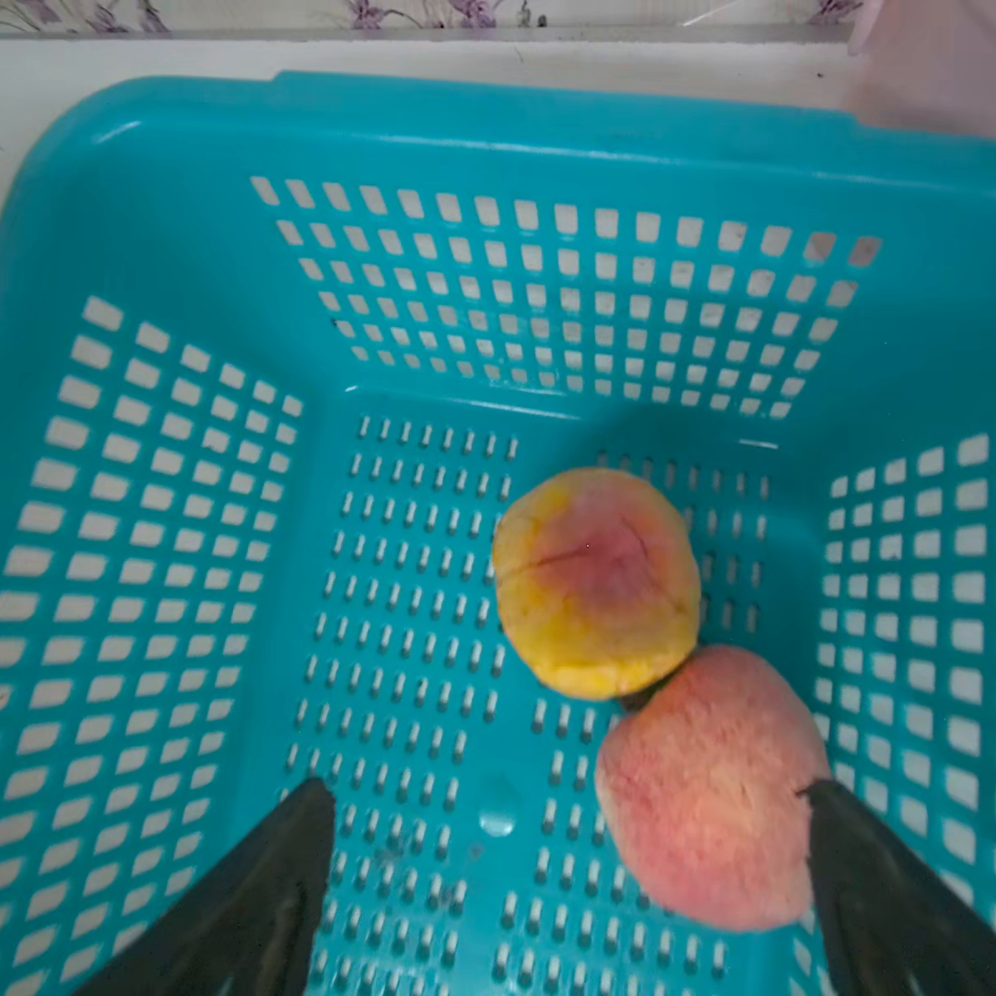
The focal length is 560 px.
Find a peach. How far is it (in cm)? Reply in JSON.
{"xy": [707, 765], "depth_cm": 14.3}
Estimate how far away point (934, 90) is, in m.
0.153
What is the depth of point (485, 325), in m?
0.187
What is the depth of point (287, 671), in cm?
21.5
